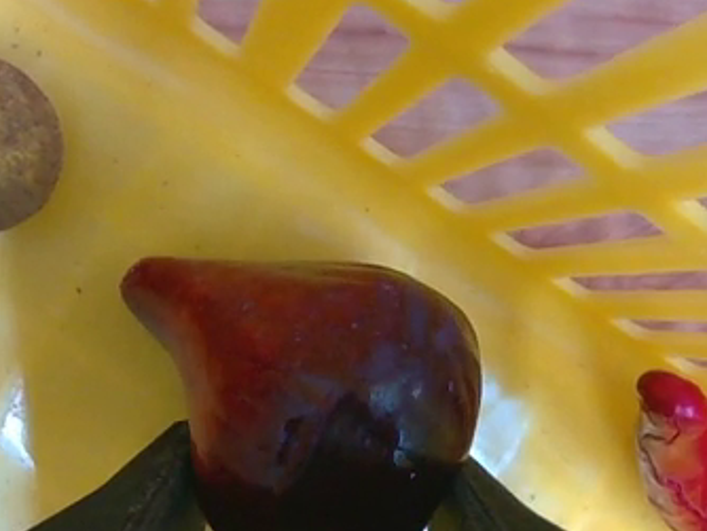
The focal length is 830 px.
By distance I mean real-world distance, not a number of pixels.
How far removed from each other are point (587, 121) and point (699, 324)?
55mm

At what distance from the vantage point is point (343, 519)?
0.109 metres

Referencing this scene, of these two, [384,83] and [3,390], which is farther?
[3,390]

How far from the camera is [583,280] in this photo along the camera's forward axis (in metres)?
0.152

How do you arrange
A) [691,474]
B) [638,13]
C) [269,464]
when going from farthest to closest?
1. [638,13]
2. [691,474]
3. [269,464]

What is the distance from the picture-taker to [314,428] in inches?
4.17

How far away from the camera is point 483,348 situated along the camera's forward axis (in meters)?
0.162

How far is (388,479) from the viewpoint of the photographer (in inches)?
4.30

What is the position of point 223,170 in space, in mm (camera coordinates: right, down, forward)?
(-23, -17, 149)

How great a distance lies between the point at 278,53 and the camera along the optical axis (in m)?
0.124

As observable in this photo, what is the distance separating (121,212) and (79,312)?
0.75 inches

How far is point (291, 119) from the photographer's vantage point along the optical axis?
0.478 ft

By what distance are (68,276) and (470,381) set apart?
0.239 feet

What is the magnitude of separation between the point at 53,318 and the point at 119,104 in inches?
1.53

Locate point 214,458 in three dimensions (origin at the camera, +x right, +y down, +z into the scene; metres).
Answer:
(-0.019, 0.027, 0.113)

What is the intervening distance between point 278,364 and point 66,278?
0.180 feet

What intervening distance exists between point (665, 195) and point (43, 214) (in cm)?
10.0

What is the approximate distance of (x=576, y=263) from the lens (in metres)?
0.138

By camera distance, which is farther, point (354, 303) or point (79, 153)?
point (79, 153)

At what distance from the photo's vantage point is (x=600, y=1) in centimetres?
16.8

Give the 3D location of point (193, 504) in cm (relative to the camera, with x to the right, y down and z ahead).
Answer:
(-2.4, 3.7, 12.3)

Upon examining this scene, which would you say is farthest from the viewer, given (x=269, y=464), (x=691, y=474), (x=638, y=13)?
(x=638, y=13)

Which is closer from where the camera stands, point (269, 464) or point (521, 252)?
point (269, 464)
